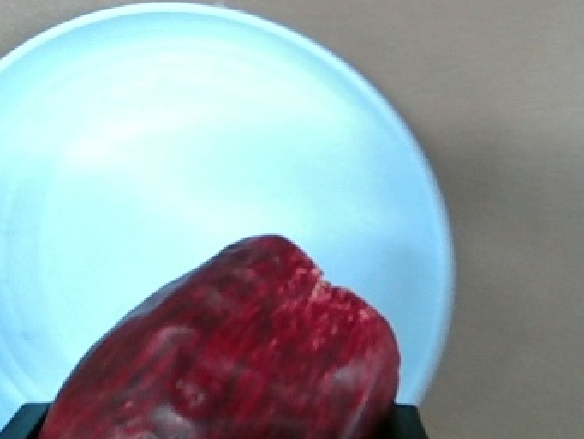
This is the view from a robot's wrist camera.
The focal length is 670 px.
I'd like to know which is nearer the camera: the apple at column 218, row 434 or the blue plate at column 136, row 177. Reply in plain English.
The apple sits closer.
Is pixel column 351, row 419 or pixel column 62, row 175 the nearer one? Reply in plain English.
Pretty sure it's pixel column 351, row 419.
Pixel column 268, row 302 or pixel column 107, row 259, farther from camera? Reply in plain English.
Pixel column 107, row 259, it's more distant.
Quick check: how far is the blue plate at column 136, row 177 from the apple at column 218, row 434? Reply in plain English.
I get 157 mm.
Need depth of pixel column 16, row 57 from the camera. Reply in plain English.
230 mm or so.
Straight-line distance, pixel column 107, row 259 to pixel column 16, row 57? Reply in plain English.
I get 83 mm.
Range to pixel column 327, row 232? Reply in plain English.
Close to 257 mm.
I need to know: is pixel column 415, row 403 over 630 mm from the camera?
No
